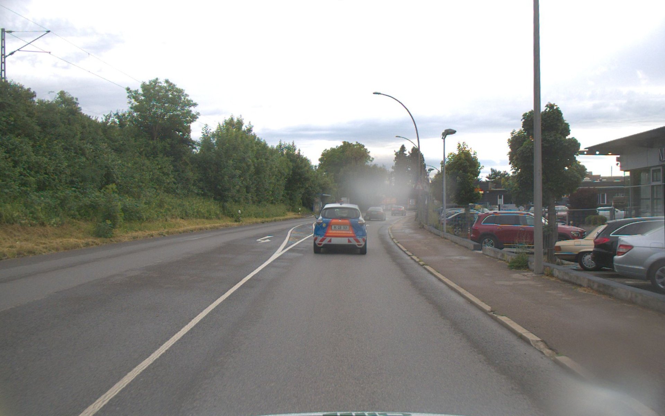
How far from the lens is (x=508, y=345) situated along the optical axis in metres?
6.17

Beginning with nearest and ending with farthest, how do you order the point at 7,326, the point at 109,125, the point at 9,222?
the point at 7,326
the point at 9,222
the point at 109,125

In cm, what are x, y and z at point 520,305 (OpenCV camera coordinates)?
(270, 143, 829)

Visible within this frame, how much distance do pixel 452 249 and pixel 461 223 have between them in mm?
17651

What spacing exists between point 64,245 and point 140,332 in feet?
41.0

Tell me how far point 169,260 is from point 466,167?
23.9 metres

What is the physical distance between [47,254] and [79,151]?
425 inches

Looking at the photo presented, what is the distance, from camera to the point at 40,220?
18.9m

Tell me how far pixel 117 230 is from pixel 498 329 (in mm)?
20213

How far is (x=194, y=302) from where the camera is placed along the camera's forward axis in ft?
27.0

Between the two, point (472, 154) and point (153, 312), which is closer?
point (153, 312)

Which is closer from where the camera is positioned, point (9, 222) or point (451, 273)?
point (451, 273)

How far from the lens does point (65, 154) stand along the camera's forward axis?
23866 millimetres

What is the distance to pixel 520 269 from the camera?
12749 mm

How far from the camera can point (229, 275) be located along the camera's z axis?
37.8 ft

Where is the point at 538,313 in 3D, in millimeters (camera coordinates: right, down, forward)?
(2780, 1435, 7764)

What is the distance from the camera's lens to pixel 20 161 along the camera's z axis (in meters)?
20.2

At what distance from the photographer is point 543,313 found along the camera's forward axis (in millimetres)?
7660

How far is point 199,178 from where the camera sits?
136ft

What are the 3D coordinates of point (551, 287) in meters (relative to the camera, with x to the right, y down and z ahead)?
(3.82, 1.42, 10.01)

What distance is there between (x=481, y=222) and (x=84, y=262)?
1610cm

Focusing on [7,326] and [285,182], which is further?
[285,182]

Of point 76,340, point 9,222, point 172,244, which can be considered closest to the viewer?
point 76,340
